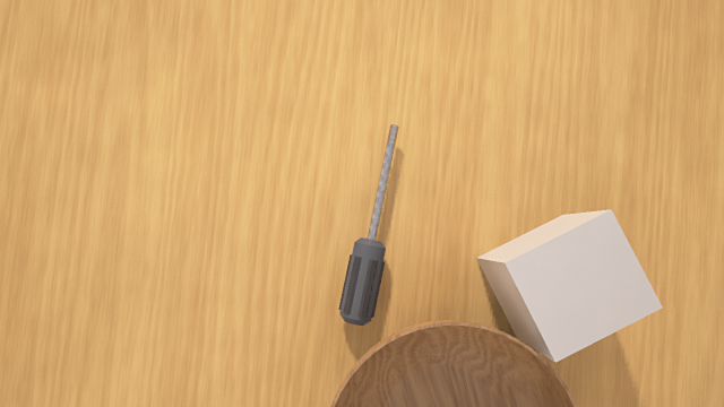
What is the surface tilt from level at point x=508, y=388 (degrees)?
34
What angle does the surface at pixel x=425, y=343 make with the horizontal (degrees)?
40
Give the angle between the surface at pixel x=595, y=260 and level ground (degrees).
0
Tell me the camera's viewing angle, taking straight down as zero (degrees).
4
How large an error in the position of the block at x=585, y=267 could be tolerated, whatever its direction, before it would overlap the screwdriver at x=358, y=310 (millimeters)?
50
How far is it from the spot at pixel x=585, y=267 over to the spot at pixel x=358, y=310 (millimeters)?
109
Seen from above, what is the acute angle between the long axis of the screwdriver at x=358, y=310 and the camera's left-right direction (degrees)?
78
